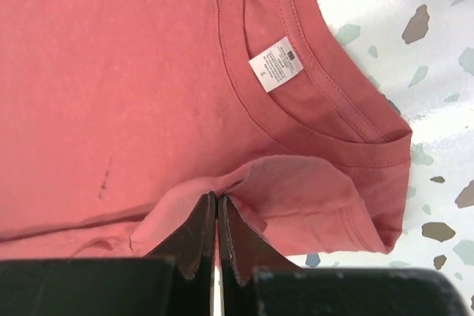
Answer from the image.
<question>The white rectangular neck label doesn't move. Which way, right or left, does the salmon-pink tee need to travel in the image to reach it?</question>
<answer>Right.</answer>
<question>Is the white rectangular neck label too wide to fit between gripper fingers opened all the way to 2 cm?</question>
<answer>Yep.</answer>
